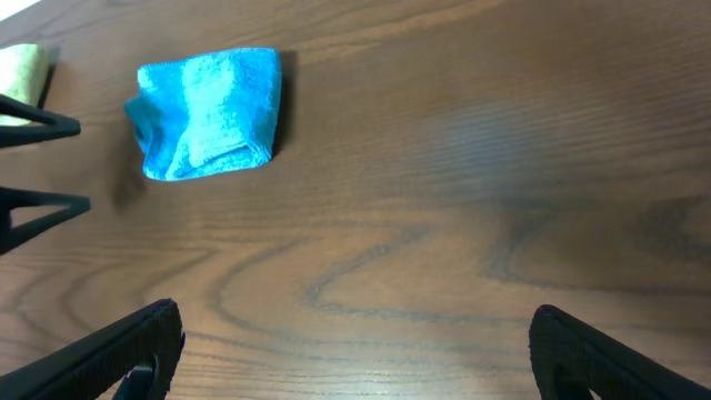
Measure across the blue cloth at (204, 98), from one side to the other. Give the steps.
Physical span ≈ 11.8 cm
Opposite edges: (197, 55), (218, 172)
Span in the image = √((218 − 197)² + (172 − 55)²) = 119 px
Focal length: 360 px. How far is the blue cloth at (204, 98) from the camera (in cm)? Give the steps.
Distance = focal length × physical span ÷ span in the image = 360 × 11.8 ÷ 119 = 35.7 cm
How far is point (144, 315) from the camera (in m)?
0.081
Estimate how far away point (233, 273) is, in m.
0.317
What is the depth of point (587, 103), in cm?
25.0
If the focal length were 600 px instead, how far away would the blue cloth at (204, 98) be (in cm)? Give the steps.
Distance = focal length × physical span ÷ span in the image = 600 × 11.8 ÷ 119 = 59.5 cm
